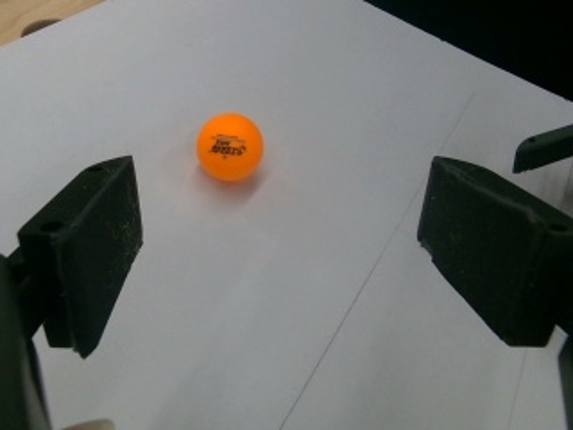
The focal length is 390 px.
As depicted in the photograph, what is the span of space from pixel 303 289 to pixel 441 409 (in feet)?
0.29

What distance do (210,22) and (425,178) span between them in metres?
0.23

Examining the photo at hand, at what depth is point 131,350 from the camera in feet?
0.57

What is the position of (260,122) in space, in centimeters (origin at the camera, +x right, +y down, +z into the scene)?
(-1.9, -6.6, 27.8)

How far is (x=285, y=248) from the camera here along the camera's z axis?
0.22m

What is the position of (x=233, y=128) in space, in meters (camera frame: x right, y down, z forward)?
(-0.030, -0.049, 0.216)

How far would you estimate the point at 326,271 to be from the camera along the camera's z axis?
22.2cm

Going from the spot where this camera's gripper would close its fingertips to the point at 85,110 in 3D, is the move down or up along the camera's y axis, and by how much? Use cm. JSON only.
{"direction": "up", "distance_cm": 6.6}

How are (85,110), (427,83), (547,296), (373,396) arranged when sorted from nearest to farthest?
(547,296)
(373,396)
(85,110)
(427,83)

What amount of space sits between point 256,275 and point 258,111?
13.1 centimetres

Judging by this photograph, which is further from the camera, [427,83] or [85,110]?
[427,83]

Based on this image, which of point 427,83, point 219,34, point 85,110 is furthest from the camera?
point 427,83

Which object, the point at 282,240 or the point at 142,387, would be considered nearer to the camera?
the point at 142,387

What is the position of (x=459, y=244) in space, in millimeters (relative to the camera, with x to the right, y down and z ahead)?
(41, 7, 97)

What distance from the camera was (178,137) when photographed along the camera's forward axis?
0.25 metres

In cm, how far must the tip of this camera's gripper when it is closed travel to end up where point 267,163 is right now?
15.3

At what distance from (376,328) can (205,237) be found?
0.345ft

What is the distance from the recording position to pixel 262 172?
25.3 cm

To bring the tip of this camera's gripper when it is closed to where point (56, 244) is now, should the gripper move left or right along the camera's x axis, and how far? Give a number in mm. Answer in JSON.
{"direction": "left", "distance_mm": 38}

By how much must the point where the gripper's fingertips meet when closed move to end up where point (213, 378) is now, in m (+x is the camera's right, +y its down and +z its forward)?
(-0.030, 0.080, 0.069)

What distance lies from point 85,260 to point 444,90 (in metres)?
0.35

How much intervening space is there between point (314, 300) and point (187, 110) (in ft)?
0.52

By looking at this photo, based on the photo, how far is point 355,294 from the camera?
8.61 inches

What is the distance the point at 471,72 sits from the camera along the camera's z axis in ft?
1.25

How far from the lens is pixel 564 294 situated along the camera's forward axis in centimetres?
7.8

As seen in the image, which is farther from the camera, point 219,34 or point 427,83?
point 427,83

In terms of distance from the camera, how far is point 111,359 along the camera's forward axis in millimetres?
170
